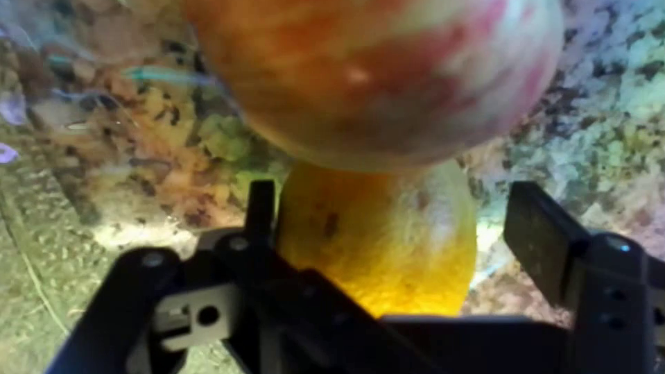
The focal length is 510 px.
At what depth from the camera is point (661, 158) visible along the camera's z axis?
20.1 cm

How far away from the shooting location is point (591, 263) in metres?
0.117

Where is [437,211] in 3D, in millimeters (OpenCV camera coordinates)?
(26, 6, 130)

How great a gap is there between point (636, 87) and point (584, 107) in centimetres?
1.9

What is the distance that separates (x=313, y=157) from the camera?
10.1 cm

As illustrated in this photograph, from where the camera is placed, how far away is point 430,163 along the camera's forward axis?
0.101 m

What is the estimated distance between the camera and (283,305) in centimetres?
9.1

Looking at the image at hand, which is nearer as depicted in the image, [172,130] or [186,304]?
[186,304]

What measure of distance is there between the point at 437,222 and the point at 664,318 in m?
0.054

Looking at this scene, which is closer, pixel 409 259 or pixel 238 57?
pixel 238 57

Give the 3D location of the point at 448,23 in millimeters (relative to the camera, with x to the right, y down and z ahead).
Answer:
(17, -24, 75)

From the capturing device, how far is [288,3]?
0.247 ft

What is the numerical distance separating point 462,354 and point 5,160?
0.158 metres

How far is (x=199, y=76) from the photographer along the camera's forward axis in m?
0.161

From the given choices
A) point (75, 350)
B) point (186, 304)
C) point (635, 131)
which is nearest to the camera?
point (75, 350)

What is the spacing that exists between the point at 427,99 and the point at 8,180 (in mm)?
156

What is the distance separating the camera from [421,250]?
128mm

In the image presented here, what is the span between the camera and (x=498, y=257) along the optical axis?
21.5 centimetres

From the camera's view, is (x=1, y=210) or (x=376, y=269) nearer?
(x=376, y=269)

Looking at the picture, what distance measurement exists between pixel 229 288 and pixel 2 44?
10.9cm

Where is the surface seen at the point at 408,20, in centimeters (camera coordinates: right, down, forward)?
(1.1, -2.4, 7.4)

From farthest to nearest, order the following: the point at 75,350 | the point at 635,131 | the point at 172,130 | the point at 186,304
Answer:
the point at 635,131 → the point at 172,130 → the point at 186,304 → the point at 75,350
